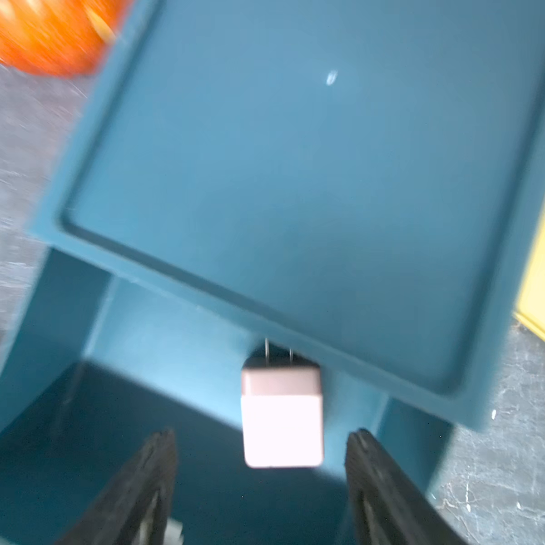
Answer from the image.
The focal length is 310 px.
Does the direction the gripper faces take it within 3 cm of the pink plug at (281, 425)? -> No.
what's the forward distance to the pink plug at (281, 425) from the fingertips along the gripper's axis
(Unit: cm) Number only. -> 3.9
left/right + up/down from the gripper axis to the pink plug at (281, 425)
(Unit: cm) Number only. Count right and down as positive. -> (1.0, 4.1)
